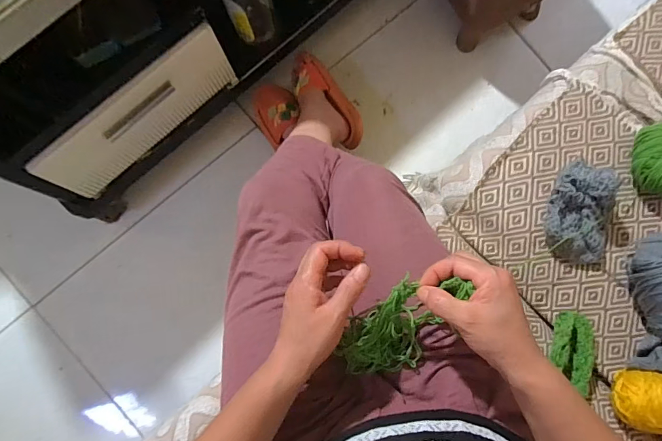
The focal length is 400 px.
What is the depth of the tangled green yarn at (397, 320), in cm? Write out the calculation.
Opposite edges: (347, 369), (469, 280)
Physical size ≈ 14.0 cm
Size in the image = √((469 - 347)² + (369 - 280)²) = 151 px
Depth = focal length · physical size / size in the image = 400 · 14.0 / 151 = 37.1 cm
